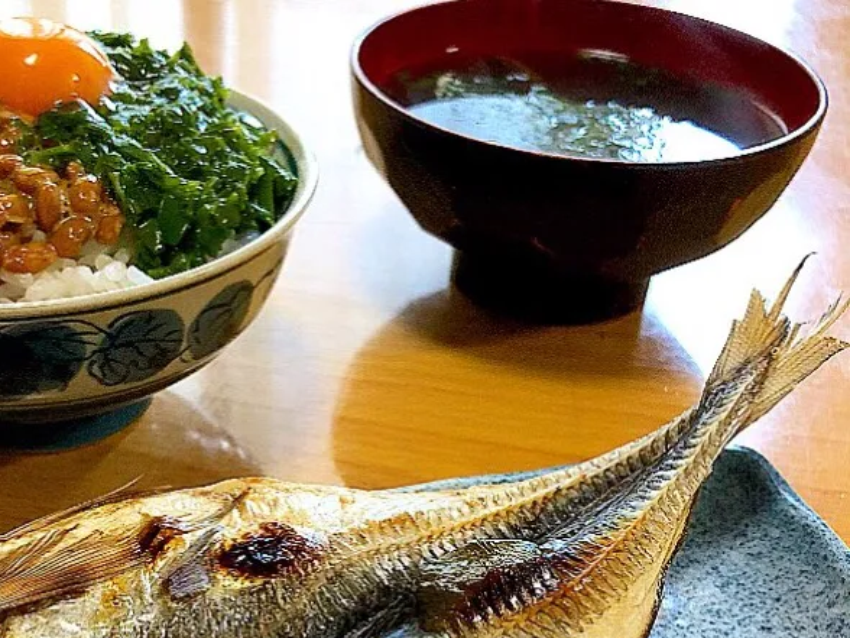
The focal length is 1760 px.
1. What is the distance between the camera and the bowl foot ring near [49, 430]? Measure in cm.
About 42.1 centimeters.
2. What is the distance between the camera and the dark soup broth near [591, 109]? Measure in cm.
About 47.5 centimeters.
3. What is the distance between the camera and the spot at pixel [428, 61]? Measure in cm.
About 49.8 centimeters.
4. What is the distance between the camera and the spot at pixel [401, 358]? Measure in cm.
About 47.6 centimeters.
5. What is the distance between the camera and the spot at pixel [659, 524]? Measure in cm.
About 35.0 centimeters.
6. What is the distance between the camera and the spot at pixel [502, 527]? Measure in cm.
About 35.4 centimeters.
